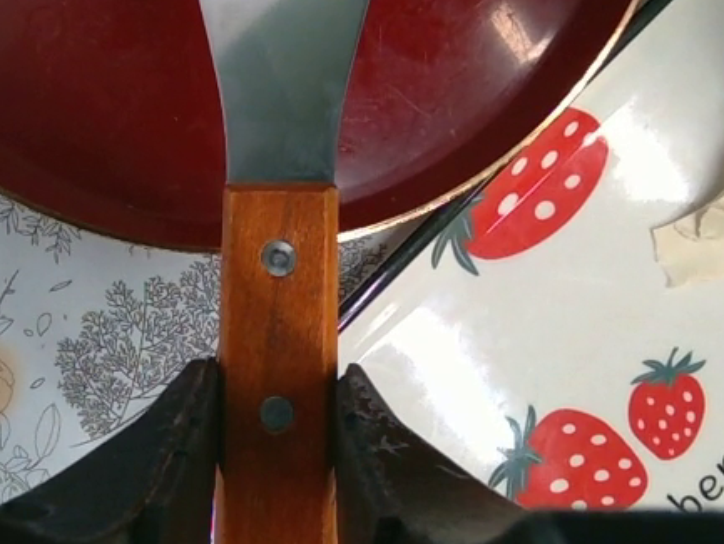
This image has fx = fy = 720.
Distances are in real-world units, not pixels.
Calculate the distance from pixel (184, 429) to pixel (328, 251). About 0.049 metres apart.
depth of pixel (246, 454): 0.136 metres.
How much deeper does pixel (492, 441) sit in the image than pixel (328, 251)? Roughly 0.144 metres.
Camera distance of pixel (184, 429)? About 0.101 metres from the camera.
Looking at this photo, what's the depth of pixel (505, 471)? Maybe 0.284 metres.
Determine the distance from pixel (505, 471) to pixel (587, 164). It comes to 0.121 metres.
